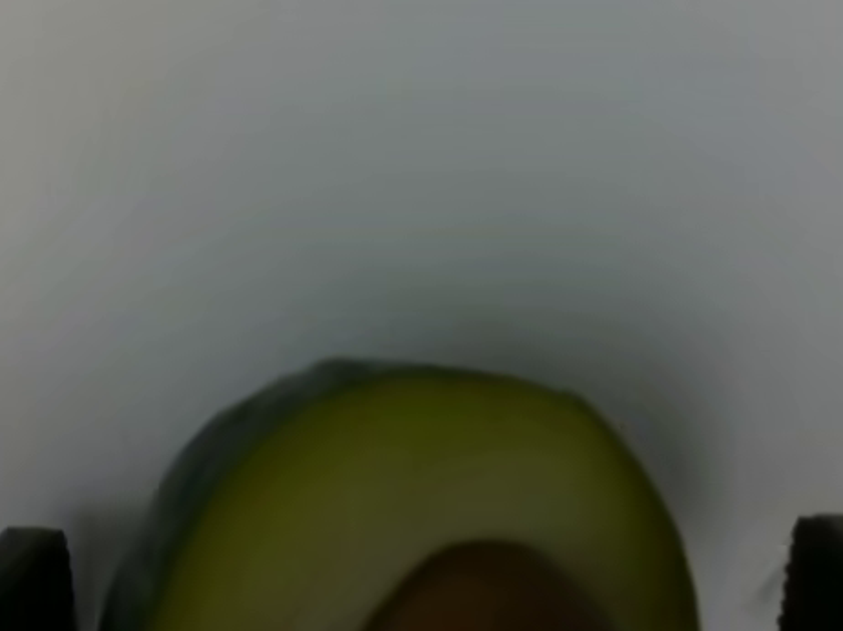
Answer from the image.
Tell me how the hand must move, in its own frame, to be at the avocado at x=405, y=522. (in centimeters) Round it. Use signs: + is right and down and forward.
+0, -2, -2
